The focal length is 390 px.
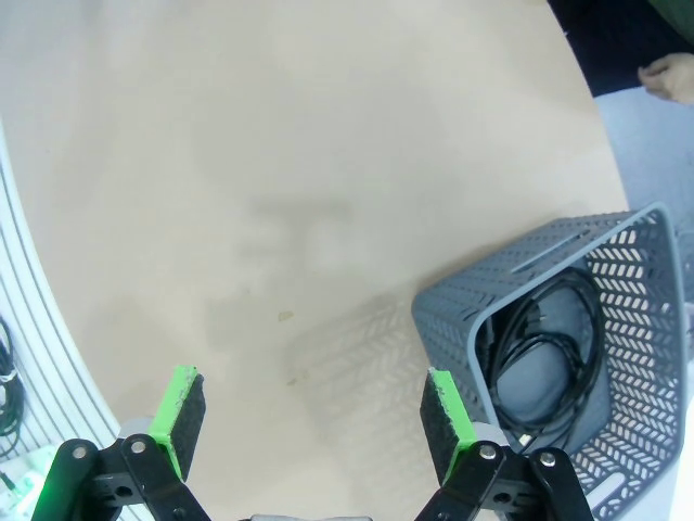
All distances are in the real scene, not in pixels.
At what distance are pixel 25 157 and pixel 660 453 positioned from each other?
0.725 metres

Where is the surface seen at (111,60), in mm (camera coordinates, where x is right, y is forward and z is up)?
(-212, 274, 187)

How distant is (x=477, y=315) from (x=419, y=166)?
16.1 centimetres

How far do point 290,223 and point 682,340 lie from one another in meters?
0.377

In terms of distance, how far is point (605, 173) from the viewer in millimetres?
372

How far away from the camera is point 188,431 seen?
10.3 centimetres

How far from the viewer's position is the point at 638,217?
9.37 inches

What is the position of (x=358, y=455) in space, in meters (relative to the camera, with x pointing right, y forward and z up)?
(0.011, 0.347, -0.177)

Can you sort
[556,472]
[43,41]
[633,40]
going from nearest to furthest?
[556,472] < [43,41] < [633,40]

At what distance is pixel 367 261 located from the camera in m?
0.331

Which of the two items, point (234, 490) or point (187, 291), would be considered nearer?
point (187, 291)

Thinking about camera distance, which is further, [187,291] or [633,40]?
[633,40]

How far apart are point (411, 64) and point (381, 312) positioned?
0.739 ft

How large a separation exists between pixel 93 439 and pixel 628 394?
0.578m

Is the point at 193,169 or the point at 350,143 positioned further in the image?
the point at 350,143

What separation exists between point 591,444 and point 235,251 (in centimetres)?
46.6

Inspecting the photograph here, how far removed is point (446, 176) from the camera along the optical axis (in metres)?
0.338

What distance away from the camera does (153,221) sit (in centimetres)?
29.6

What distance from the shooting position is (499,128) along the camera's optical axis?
343 millimetres

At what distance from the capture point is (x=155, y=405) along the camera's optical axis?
0.309 m

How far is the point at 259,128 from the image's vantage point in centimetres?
30.5

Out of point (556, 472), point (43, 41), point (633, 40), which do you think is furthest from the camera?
point (633, 40)

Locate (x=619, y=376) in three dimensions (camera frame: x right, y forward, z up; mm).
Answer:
(319, 372, -125)
